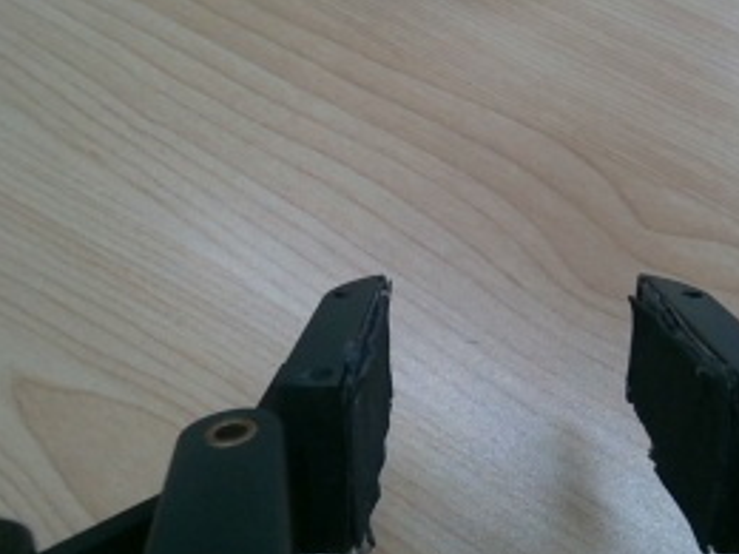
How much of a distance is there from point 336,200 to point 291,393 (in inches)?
4.12

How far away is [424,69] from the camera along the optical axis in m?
0.193

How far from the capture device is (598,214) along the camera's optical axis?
0.522ft

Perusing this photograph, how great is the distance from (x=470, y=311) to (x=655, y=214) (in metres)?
0.058

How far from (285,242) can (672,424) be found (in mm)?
111

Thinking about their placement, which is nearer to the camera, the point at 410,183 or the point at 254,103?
the point at 410,183

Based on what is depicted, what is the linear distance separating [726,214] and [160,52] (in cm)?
18.0

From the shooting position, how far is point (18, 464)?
0.484 ft

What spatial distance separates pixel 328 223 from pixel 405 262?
0.96 inches

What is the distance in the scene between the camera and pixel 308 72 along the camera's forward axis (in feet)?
0.651

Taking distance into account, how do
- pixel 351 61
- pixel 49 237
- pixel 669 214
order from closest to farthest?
pixel 669 214, pixel 49 237, pixel 351 61

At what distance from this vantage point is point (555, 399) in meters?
0.137

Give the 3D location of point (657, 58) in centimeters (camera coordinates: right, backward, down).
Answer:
(9.1, -18.4, -6.9)

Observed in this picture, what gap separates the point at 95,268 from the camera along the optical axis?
0.171 metres

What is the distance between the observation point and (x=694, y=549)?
117 millimetres

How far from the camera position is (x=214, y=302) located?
16.1 centimetres

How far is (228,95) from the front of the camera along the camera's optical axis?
198 mm

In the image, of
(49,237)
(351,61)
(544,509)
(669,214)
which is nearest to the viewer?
(544,509)

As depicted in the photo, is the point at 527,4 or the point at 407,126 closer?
the point at 407,126

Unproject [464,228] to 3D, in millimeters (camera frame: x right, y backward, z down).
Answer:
(25, -162, -13)

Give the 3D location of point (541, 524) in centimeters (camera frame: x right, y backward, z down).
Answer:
(3.6, -12.4, 5.2)

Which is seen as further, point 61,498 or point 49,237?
point 49,237

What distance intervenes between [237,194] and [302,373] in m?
0.111
